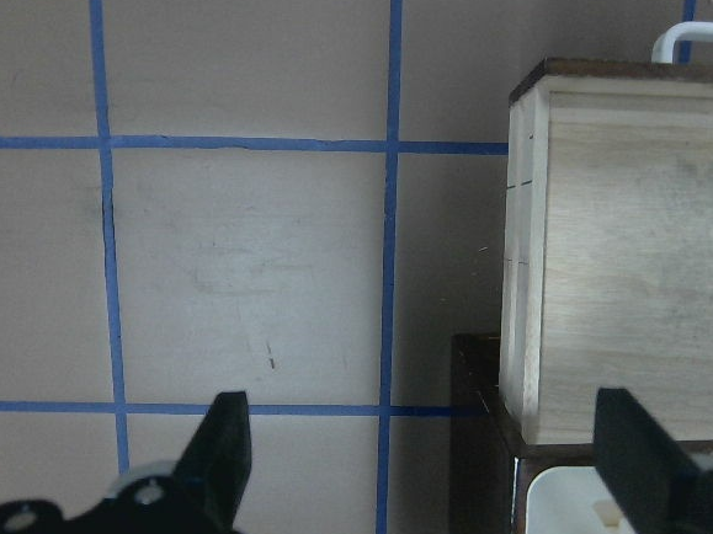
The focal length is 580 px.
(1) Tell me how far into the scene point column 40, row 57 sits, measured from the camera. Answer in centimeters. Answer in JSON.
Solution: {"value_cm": 47.4}
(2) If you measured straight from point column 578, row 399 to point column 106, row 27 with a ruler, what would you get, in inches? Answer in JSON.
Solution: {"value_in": 18.0}
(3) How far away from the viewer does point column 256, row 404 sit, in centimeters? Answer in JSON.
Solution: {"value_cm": 52.8}
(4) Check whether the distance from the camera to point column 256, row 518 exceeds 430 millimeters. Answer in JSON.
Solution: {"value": true}
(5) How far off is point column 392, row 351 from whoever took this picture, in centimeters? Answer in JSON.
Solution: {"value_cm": 51.6}
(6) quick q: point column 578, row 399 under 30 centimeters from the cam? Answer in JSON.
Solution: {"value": false}
